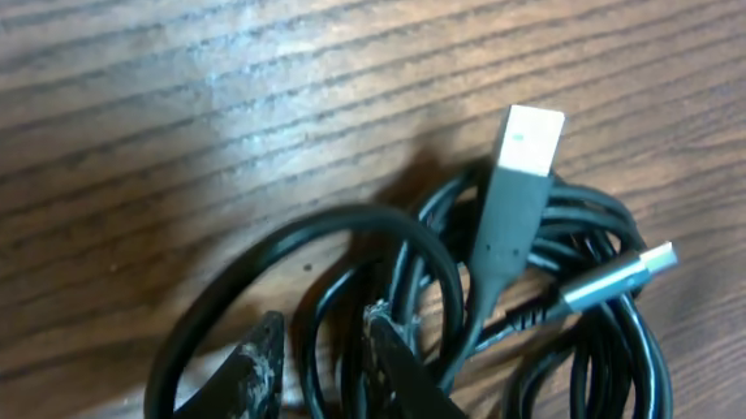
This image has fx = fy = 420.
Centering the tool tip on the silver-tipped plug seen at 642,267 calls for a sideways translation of 8.0 centimeters right.
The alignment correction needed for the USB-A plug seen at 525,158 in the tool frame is 4.3 centimeters right and 3.7 centimeters up.
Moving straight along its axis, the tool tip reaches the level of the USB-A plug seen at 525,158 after 1.4 centimeters.
